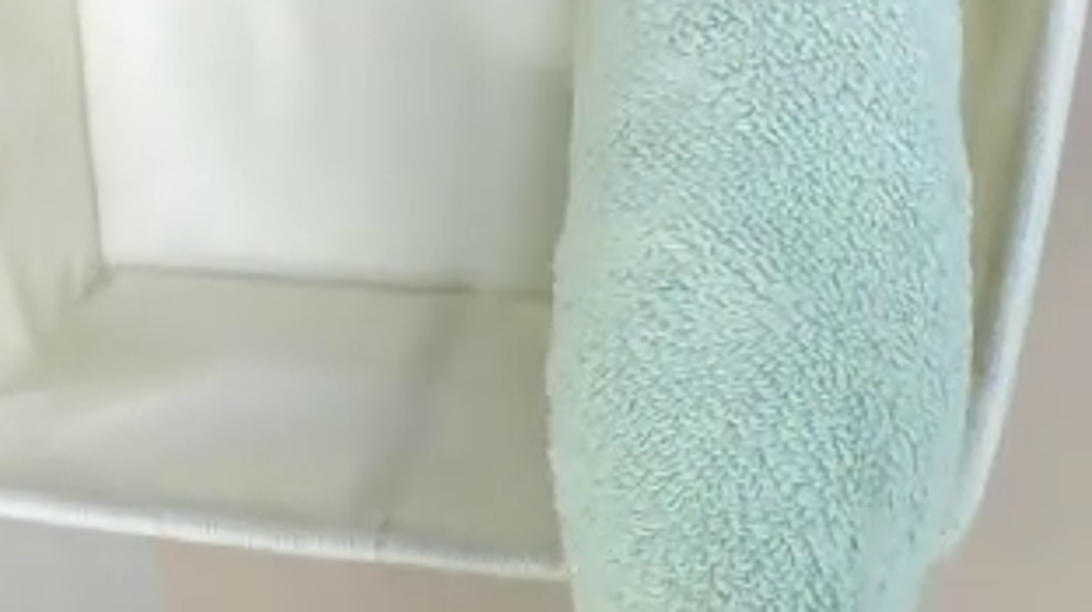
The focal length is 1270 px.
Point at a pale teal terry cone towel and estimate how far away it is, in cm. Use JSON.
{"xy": [761, 361], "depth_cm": 13.5}
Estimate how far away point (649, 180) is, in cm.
14.6
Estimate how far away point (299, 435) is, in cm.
32.7
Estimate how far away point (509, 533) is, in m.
0.296
